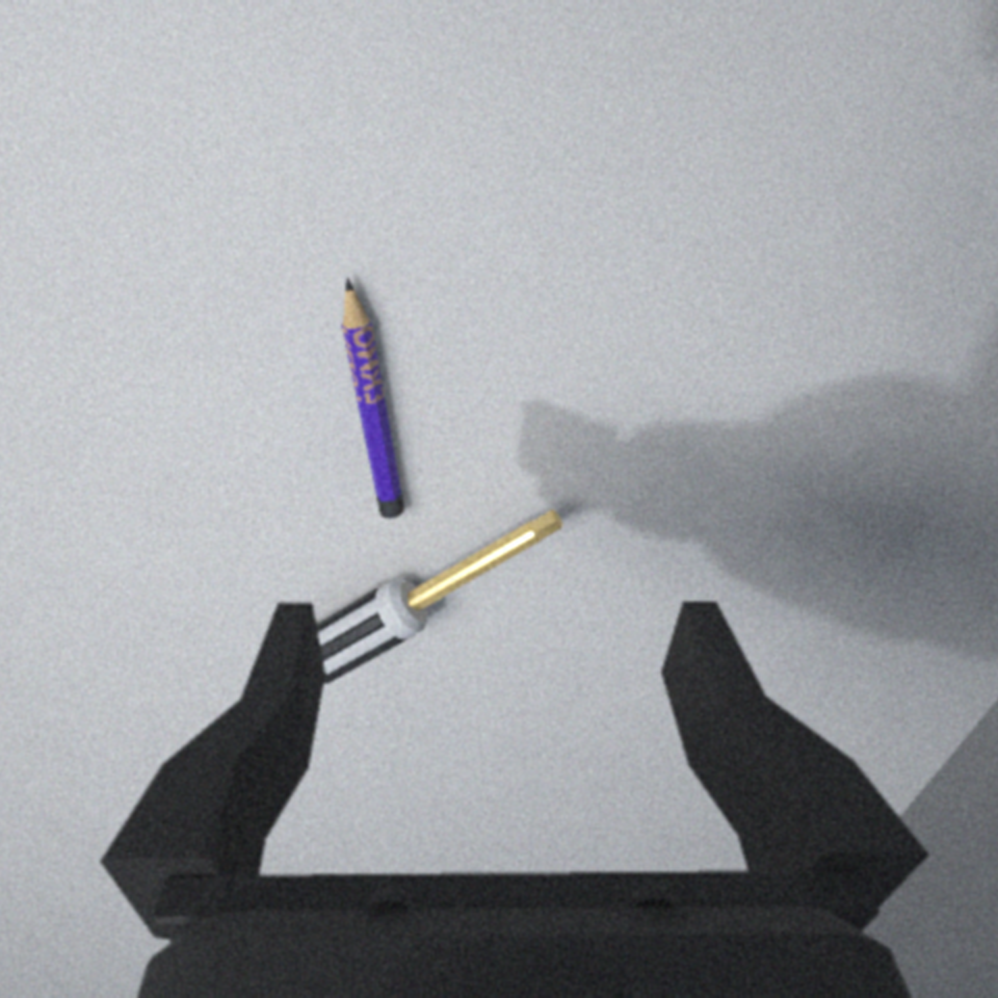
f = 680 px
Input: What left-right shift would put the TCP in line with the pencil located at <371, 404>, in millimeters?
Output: 36 to the left
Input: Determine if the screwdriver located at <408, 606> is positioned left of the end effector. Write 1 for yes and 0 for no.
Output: 1
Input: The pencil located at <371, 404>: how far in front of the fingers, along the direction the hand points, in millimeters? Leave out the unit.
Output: 106
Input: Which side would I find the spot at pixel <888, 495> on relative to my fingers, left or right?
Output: right
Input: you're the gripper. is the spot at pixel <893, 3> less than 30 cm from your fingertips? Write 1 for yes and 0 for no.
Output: 1
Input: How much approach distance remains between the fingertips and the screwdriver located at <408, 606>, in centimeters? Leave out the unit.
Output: 9.4
